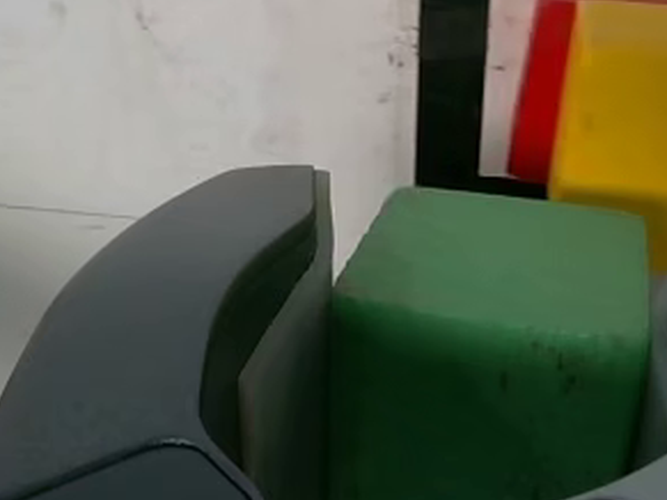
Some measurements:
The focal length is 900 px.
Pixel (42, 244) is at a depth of 29 cm.
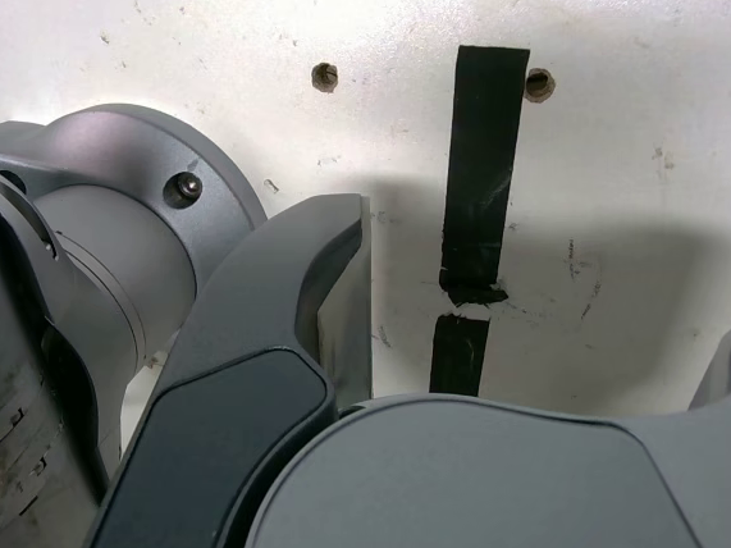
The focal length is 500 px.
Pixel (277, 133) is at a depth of 16 cm.
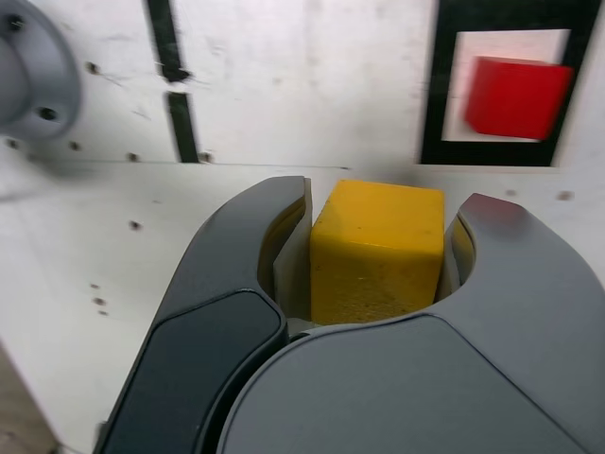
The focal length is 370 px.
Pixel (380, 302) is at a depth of 11 cm.
